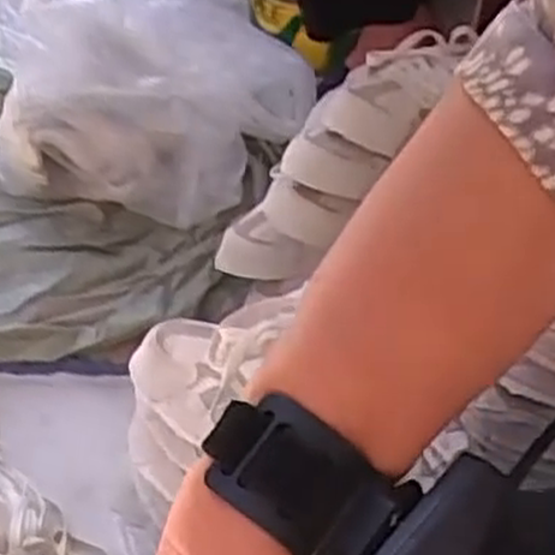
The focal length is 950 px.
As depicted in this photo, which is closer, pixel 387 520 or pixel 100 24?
pixel 387 520

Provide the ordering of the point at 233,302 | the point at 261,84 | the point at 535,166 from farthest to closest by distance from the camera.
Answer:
the point at 261,84
the point at 233,302
the point at 535,166

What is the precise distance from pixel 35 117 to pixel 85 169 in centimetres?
7.9

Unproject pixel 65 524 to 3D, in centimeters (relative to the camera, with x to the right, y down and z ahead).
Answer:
(-18.9, 22.0, 82.3)

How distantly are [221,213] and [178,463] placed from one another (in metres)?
0.525

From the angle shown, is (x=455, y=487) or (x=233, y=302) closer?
(x=455, y=487)

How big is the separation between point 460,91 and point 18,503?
2.017ft

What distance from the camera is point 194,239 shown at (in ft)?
3.641

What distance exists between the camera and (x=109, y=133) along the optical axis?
3.551 feet

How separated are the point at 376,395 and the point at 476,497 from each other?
0.043m

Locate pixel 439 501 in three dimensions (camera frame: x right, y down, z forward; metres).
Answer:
(0.048, 0.067, 0.281)

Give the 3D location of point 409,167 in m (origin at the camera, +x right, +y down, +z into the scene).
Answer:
(0.039, -0.033, 0.293)

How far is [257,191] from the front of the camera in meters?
1.133

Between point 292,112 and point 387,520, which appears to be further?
point 292,112

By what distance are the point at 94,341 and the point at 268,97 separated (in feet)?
1.303

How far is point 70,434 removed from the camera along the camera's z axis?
86.9 centimetres

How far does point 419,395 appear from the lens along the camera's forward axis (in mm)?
290

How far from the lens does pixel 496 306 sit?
0.292m

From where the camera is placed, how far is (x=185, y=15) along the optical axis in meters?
1.152

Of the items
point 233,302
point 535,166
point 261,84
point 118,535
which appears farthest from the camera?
point 261,84

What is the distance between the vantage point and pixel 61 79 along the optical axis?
1106mm

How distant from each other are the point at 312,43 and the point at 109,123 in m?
0.289

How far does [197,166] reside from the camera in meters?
1.113
